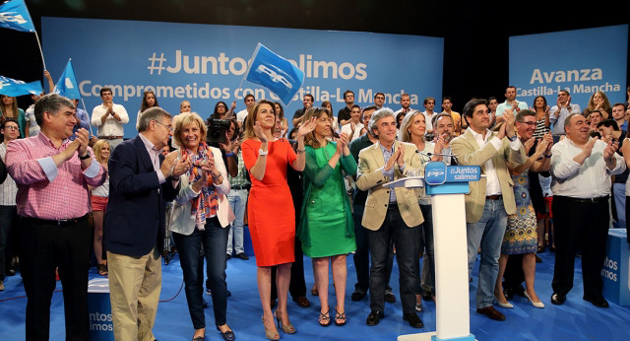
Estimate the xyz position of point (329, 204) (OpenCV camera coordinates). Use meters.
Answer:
(0.11, 0.26, 3.95)

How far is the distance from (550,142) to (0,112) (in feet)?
21.6

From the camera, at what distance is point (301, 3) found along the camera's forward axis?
981 cm

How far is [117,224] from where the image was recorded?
3.02m

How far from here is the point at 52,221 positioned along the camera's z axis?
10.2ft

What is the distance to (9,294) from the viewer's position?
501cm

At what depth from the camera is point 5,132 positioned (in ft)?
16.9

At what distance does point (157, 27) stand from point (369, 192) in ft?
21.4

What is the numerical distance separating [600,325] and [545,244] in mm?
2936

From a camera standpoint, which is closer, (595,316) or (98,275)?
(595,316)

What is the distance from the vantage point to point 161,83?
905cm

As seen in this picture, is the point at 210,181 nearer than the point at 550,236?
Yes

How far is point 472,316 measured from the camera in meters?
4.25

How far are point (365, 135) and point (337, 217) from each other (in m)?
1.16

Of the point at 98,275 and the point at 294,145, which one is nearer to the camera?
the point at 294,145

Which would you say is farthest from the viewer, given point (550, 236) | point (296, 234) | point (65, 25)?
point (65, 25)

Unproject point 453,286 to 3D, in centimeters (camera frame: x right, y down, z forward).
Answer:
(70, 58, 255)

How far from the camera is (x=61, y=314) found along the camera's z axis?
4.32 metres

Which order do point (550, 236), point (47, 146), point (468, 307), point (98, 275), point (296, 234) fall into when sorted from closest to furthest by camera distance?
1. point (468, 307)
2. point (47, 146)
3. point (296, 234)
4. point (98, 275)
5. point (550, 236)

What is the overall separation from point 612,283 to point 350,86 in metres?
6.13

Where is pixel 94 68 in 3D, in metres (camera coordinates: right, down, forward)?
(-3.82, -1.77, 8.80)

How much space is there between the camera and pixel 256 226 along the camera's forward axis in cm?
378

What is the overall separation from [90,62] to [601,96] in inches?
328
